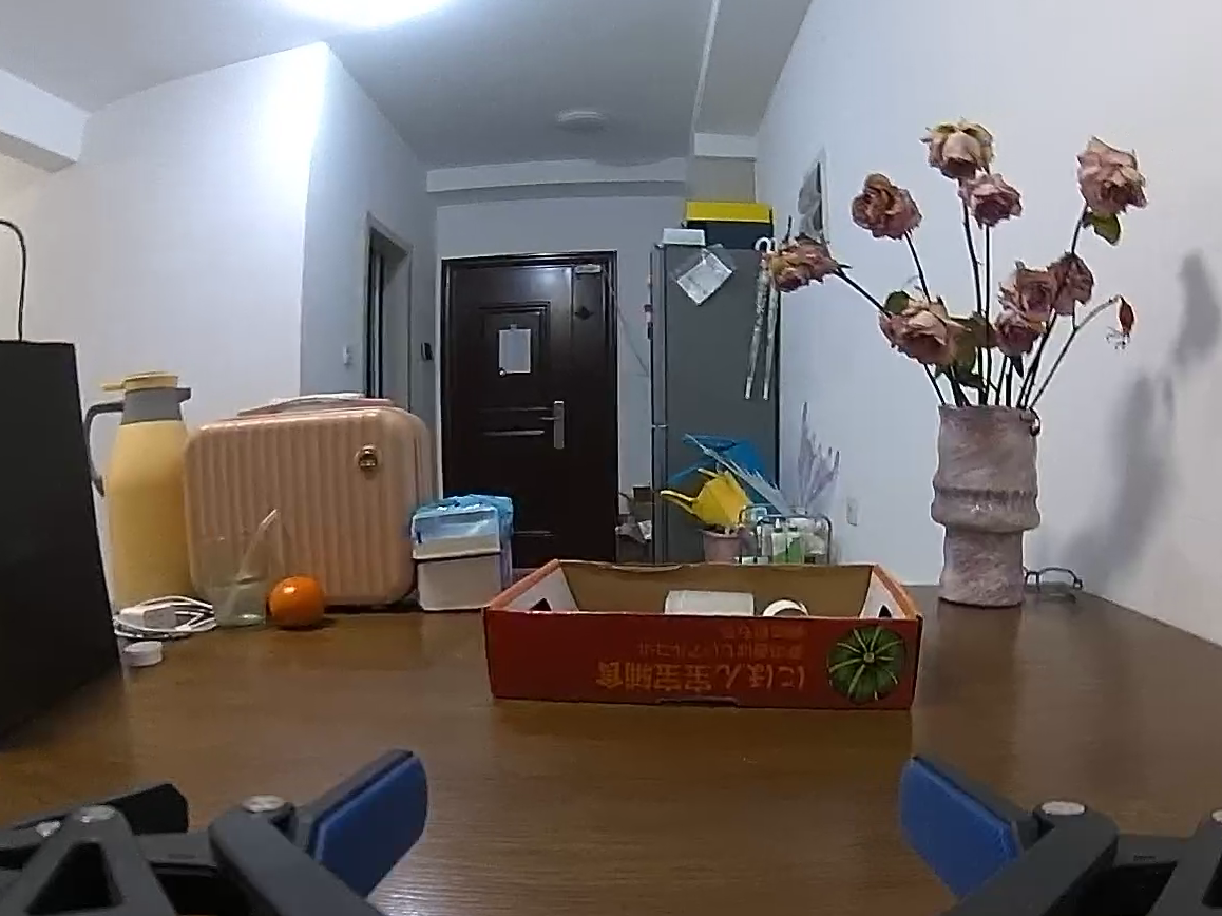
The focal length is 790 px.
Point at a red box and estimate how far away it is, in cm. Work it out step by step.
Position in the image: (578, 631)
Endpoints: (484, 632), (919, 638)
Apparent size = √((919 - 484)² + (638 - 632)²) = 435 px
True size ≈ 32.6 cm
Depth = focal length × true size / apparent size = 790 × 32.6 / 435 = 59.2 cm
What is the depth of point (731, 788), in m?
0.450
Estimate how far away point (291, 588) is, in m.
0.801
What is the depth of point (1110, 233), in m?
0.685
